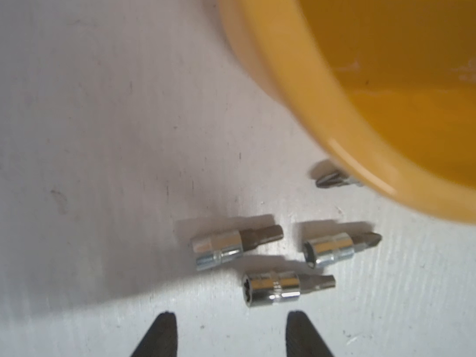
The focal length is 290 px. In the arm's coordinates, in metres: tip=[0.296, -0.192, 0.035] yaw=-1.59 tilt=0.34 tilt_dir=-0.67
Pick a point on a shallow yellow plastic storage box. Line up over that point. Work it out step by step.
Shallow yellow plastic storage box: pixel (418, 19)
Going straight down, the gripper lands at: (197, 278)
Error right in the image ~ 0.081 m
Error up in the image ~ 0.089 m
Image right, in the arm's axes = (cos(yaw), sin(yaw)) = (cos(-1.59), sin(-1.59)) = (-0.019, -1.000)
Image up, in the arm's axes = (-sin(yaw), cos(yaw)) = (1.000, -0.019)
Move = error right * image right + error up * image up = 0.081 * (-0.019, -1.000) + 0.089 * (1.000, -0.019) = (0.087, -0.083) m
Target = tip + move = (0.296, -0.192) + (0.087, -0.083) = (0.383, -0.275) m
Distance to move = sqrt(0.087**2 + (-0.083)**2) = 0.120 m
Lined up already (within 0.02 m)? 0.120 >= 0.02, so no
